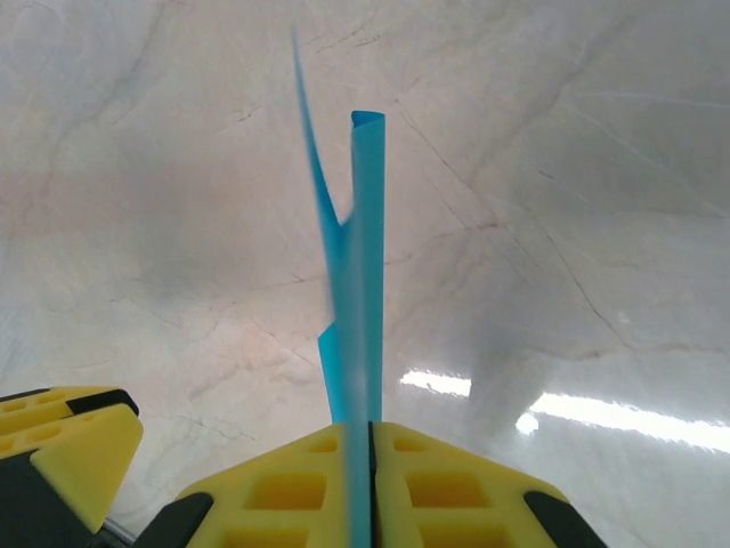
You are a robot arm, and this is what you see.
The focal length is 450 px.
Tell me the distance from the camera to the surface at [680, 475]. 14.2 cm.
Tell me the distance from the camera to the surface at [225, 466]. 29.2 cm.
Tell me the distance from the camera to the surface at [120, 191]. 28.3 cm.
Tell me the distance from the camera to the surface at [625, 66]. 12.4 cm.
